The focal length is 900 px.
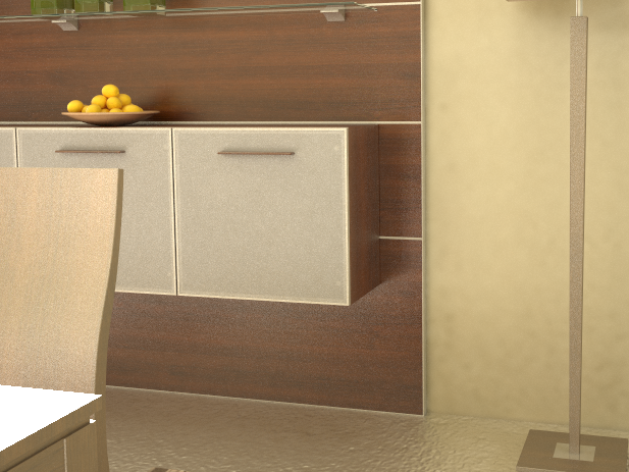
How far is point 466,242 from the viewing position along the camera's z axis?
3124 millimetres

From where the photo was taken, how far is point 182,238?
308 centimetres

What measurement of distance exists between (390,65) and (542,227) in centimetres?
76

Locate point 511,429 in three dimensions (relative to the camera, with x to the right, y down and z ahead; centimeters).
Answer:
(67, 66, 308)

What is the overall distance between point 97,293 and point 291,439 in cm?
166

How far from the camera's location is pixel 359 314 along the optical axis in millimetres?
3265

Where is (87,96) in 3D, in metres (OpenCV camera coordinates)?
(-0.87, -0.54, 3.53)

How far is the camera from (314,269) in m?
2.93

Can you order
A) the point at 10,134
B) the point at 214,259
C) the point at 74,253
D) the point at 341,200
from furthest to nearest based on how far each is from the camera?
the point at 10,134, the point at 214,259, the point at 341,200, the point at 74,253

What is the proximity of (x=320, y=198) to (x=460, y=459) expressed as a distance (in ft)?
3.05

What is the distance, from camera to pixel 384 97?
3.11 m

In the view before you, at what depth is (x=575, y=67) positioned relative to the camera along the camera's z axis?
259cm

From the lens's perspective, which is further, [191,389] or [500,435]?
[191,389]

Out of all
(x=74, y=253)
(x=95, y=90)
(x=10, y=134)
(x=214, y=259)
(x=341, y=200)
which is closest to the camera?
(x=74, y=253)

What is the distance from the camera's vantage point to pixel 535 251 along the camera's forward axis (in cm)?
304

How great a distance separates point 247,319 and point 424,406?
731mm

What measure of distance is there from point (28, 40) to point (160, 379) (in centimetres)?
142

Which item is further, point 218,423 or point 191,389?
point 191,389

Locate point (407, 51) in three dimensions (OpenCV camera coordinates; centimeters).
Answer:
(32, -63, 306)

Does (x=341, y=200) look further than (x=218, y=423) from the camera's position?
No

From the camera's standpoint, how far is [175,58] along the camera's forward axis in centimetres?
337

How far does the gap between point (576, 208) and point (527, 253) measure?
43 cm

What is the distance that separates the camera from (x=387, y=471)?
2782 mm
